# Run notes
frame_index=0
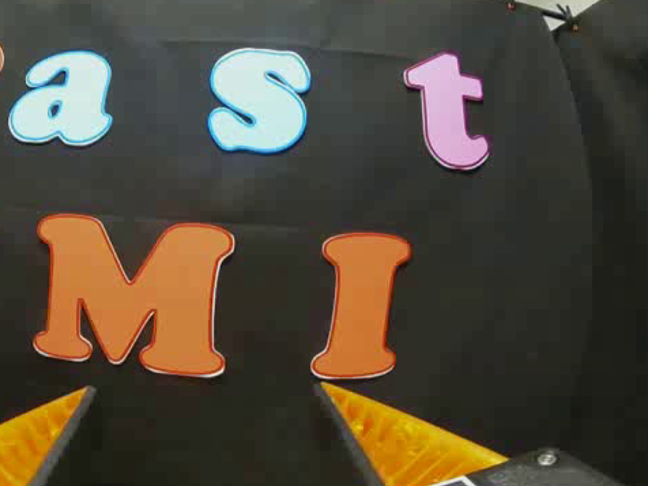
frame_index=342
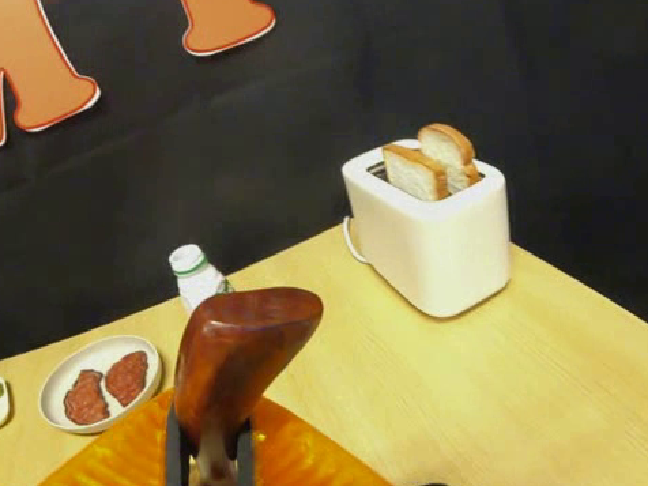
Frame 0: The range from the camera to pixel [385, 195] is 80 cm.
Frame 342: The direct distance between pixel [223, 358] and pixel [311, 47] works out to 69 cm.
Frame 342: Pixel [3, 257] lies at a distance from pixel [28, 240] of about 7 cm.
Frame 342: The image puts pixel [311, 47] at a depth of 66 cm.
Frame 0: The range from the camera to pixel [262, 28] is 78 cm.
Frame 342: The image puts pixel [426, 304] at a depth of 47 cm.
